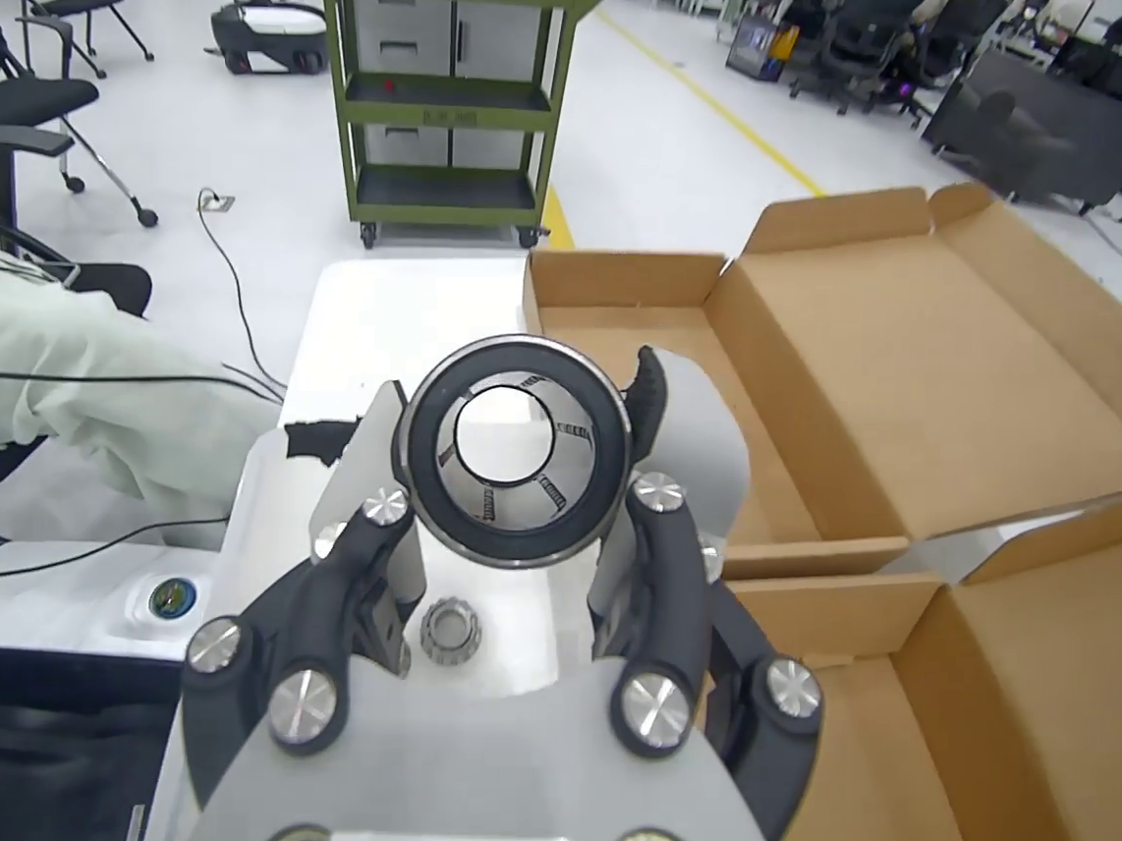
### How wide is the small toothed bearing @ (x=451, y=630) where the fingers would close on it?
3.8 cm

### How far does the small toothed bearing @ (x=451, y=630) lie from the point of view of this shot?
29.1 cm

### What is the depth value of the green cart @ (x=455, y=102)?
140.7 cm

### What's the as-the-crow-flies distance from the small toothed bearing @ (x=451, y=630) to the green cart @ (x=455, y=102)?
151.0 cm

